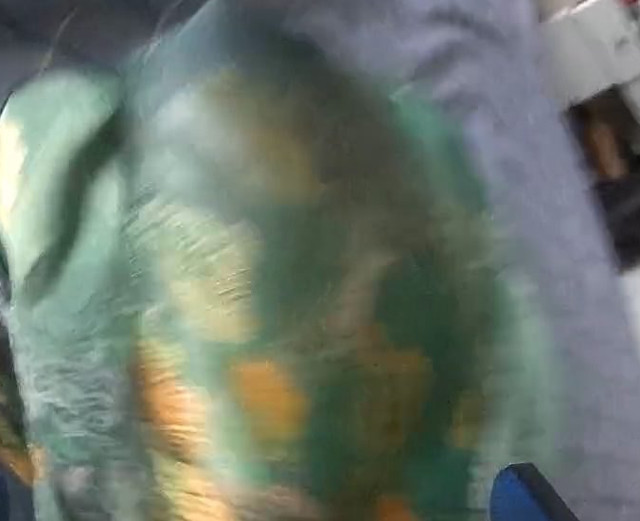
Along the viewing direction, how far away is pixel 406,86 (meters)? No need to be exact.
About 0.51m.
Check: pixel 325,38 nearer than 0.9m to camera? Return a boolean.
True
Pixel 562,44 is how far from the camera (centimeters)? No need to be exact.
About 174cm.
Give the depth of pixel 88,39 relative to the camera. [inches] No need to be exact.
About 9in.
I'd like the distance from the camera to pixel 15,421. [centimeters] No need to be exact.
About 15cm.
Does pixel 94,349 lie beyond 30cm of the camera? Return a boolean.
False
